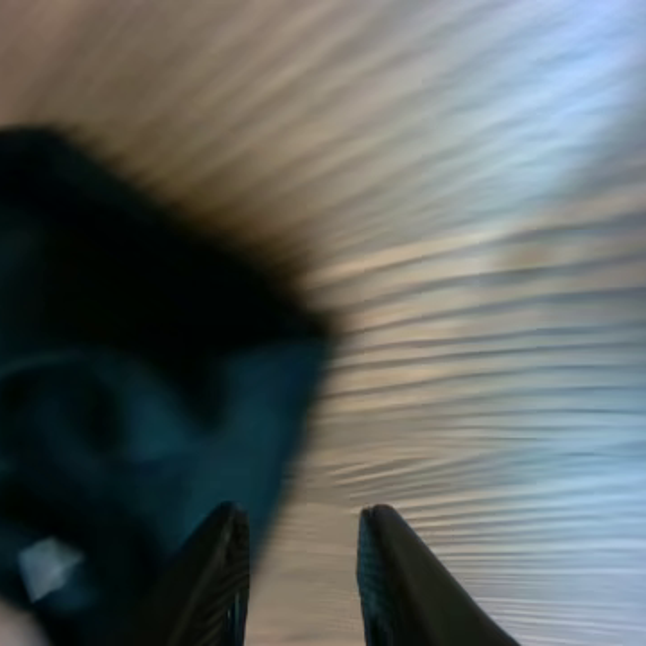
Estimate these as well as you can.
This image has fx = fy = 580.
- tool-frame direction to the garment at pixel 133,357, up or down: down
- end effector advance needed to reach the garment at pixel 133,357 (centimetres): 12
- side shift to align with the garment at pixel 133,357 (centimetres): 6 left
